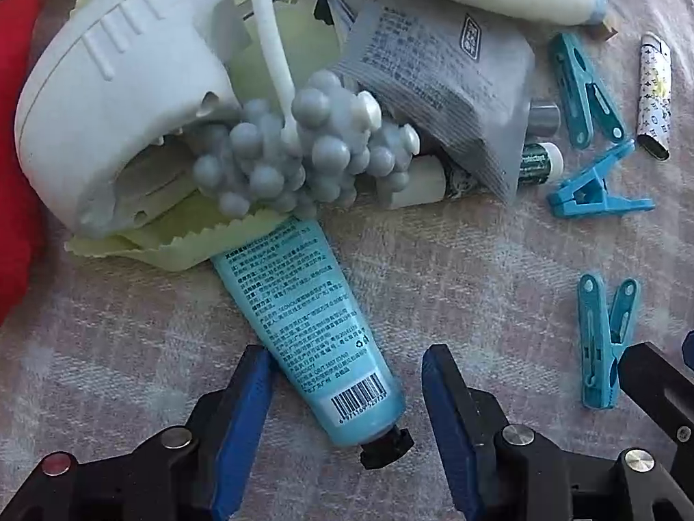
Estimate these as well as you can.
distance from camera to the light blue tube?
Approximately 11.7 centimeters.
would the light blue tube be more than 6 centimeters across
Nope.
